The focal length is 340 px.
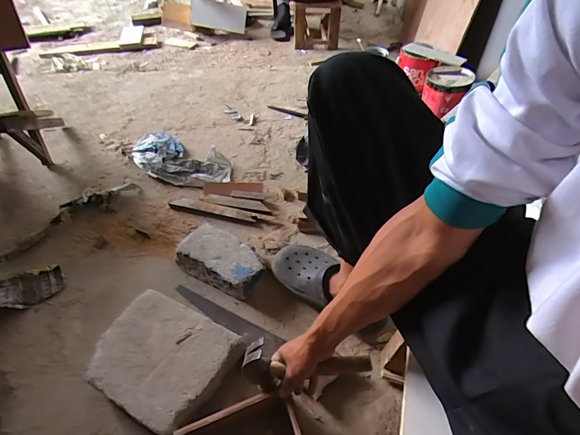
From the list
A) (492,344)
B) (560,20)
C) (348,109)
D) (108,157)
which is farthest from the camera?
(108,157)

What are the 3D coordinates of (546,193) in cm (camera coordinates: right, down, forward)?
(20.7, -2.0, 27.6)

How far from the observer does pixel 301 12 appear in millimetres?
1749

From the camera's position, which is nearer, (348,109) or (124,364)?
(348,109)

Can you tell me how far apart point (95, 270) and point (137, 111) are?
702mm

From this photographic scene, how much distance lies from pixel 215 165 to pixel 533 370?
0.937 meters

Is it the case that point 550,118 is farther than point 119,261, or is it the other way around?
point 119,261

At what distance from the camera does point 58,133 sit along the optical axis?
3.923 feet

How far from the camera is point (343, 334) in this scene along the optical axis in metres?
0.497

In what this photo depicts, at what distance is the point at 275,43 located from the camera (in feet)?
5.948

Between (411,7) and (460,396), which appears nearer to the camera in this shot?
(460,396)

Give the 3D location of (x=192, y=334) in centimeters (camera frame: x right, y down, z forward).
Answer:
(-19.0, 23.0, 66.8)

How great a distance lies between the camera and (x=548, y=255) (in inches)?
11.64

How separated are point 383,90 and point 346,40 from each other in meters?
1.580

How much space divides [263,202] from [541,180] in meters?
0.738

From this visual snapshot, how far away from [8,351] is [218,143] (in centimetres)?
77.9

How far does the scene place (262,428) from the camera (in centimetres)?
61.8

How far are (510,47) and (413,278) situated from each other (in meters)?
0.242

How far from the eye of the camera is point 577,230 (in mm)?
261

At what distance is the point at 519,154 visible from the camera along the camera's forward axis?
0.270 m

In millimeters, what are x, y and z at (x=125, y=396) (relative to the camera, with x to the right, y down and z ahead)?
(-285, 312, 594)

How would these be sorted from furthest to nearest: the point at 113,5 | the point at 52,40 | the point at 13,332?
1. the point at 113,5
2. the point at 52,40
3. the point at 13,332

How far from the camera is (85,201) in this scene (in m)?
0.954
